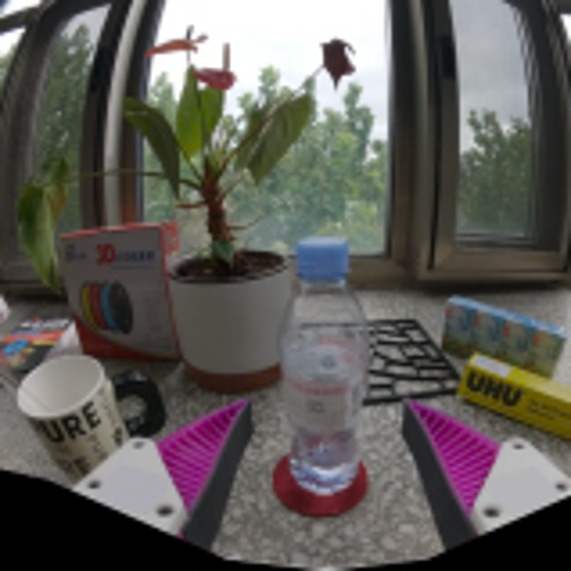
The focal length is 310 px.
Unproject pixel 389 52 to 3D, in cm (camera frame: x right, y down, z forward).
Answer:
(24.1, -60.0, 60.2)

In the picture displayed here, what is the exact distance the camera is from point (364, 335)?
194mm

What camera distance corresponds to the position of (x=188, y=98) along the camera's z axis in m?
0.40

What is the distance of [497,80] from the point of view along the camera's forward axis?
57.6 cm

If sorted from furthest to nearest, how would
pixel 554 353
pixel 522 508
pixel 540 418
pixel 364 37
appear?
1. pixel 364 37
2. pixel 554 353
3. pixel 540 418
4. pixel 522 508

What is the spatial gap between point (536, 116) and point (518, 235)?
1.280 feet

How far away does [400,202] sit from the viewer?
0.71 m

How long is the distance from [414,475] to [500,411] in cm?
14.8

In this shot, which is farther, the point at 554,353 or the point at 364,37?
the point at 364,37

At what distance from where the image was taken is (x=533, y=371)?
0.33 m

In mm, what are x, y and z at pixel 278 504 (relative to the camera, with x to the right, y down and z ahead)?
(-13, 193, 229)

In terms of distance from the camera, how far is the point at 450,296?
695 mm

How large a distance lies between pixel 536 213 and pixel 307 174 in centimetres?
70.4

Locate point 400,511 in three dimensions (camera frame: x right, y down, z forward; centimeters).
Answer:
(9.2, 19.8, 20.6)

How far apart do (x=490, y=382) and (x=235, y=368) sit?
1.028ft

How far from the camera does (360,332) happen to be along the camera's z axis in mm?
190

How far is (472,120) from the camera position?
2.054 feet

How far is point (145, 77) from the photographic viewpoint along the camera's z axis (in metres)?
0.61

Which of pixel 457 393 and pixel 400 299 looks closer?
pixel 457 393

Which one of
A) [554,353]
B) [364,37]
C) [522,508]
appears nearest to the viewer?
[522,508]

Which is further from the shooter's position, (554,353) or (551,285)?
(551,285)

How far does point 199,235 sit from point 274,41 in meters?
0.53

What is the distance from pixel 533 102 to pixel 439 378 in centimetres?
87.6
